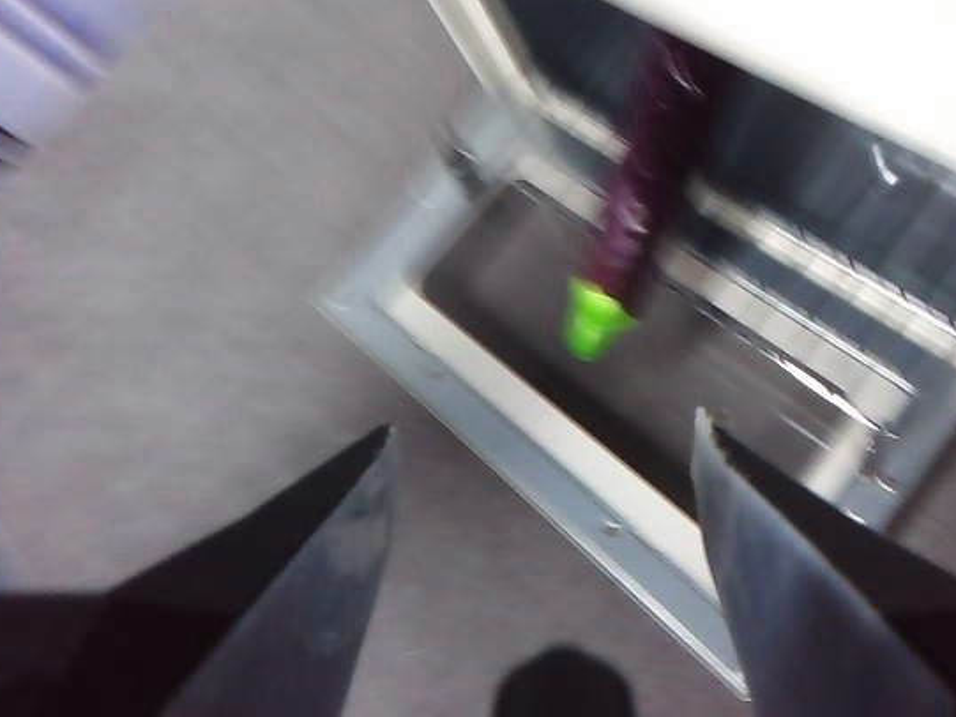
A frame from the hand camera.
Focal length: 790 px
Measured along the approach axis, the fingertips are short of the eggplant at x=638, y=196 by 8.6 in.
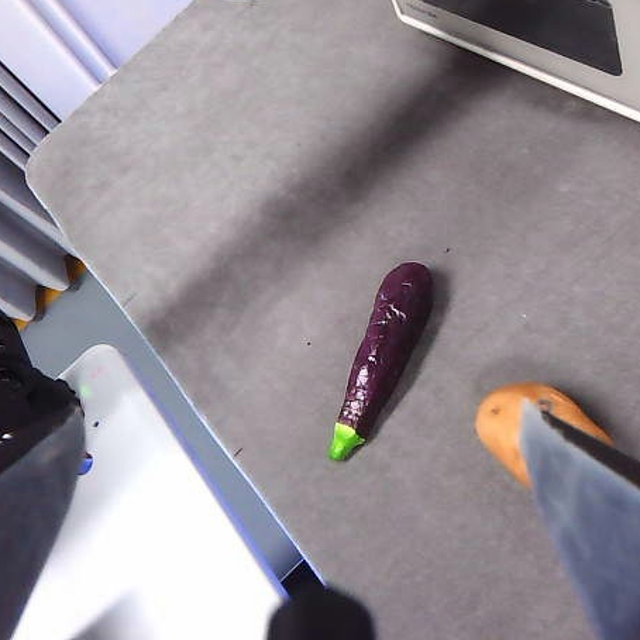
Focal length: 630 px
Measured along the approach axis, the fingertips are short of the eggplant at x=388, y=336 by 13.0 in.
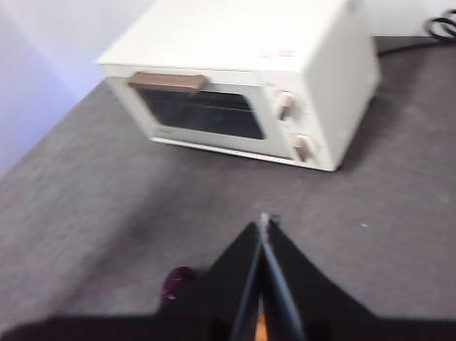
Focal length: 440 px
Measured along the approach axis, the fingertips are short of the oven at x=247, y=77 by 16.2 in.
